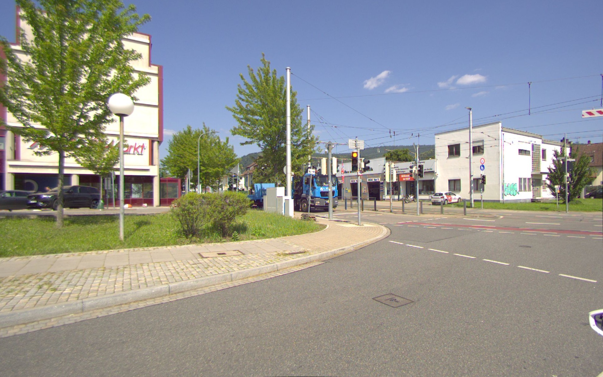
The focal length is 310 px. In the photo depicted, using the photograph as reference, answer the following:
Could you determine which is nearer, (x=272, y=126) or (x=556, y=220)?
(x=556, y=220)

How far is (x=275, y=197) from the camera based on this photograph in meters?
17.3

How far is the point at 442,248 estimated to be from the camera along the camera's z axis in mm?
8076

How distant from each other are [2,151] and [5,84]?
98.6 feet

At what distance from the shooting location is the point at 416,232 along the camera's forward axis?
10864 millimetres

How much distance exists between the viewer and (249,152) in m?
26.2

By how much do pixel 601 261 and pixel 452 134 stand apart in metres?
35.6

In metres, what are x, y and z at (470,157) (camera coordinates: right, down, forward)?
(20.00, -3.87, 37.07)

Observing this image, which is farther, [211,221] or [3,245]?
[211,221]

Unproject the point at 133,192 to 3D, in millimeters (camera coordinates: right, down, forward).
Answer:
(-19438, 231, 35408)

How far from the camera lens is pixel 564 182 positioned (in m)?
30.8

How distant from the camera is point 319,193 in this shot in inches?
931

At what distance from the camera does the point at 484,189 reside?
35.7 meters

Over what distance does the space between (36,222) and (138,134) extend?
2837 centimetres

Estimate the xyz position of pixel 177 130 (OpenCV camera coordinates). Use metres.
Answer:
(-21.24, -9.70, 51.90)

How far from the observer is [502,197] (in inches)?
1392

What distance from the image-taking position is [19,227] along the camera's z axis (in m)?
7.92

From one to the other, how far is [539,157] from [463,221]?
38.4 metres

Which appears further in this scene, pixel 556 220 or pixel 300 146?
pixel 300 146

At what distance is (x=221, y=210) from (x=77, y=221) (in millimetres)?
4556

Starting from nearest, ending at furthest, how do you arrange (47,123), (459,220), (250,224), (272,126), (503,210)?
1. (47,123)
2. (250,224)
3. (459,220)
4. (272,126)
5. (503,210)

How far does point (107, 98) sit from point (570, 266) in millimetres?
10787

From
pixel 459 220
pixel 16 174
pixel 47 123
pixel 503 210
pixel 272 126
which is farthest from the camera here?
pixel 16 174
